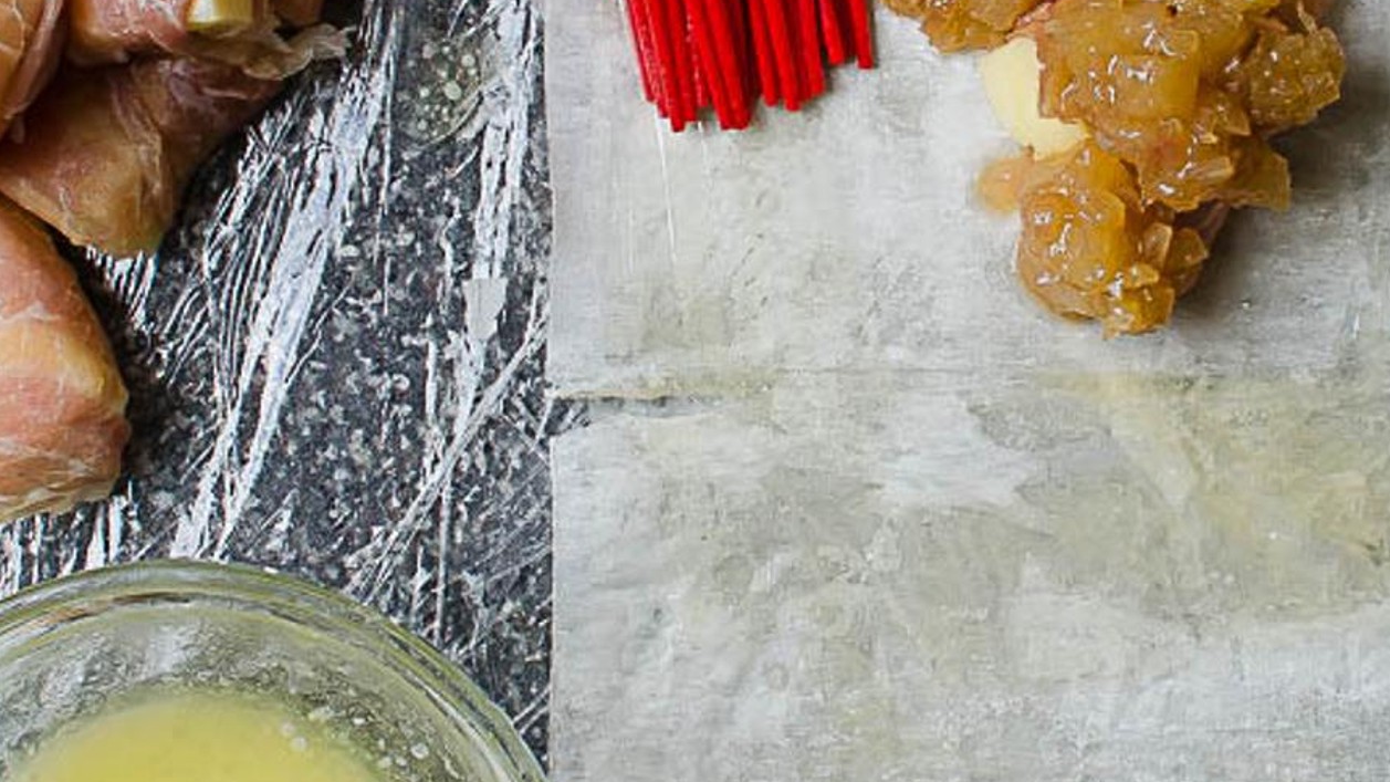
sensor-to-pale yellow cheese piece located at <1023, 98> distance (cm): 39.4
